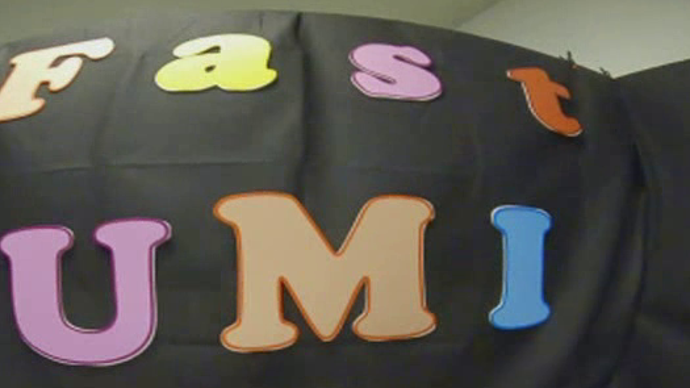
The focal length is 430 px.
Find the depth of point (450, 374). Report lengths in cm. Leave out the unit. 67.9
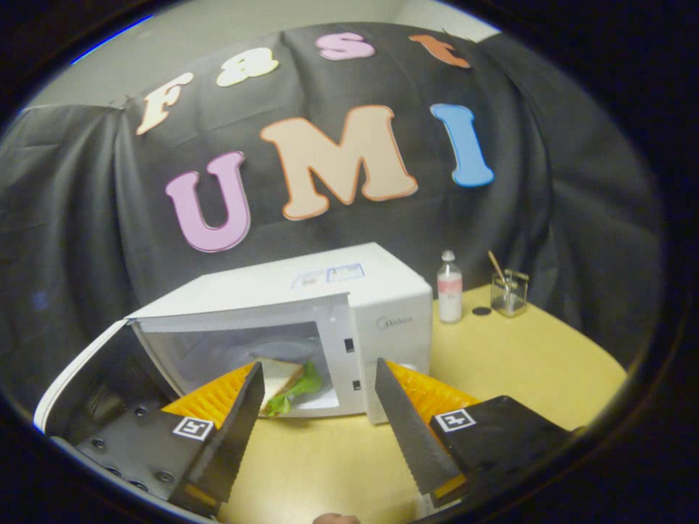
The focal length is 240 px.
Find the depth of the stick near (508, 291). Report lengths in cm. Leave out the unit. 48.8
